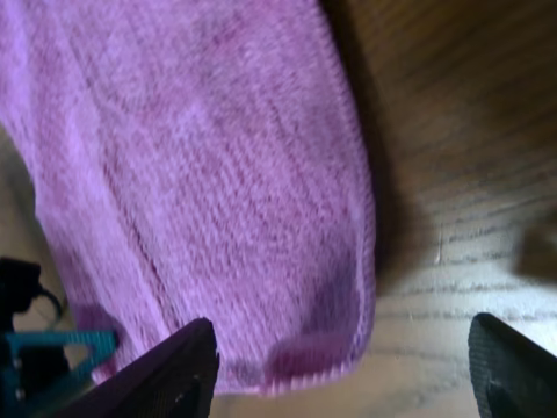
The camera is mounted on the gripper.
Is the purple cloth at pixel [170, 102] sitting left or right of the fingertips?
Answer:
Left.
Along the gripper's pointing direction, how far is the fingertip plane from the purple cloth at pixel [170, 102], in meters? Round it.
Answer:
0.11 m.
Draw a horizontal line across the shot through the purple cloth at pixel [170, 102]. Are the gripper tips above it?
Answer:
No.
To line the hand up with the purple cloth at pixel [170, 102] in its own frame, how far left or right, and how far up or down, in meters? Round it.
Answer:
Left: 0.08 m, up: 0.04 m.
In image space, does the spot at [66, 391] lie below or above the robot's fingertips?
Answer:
Below.
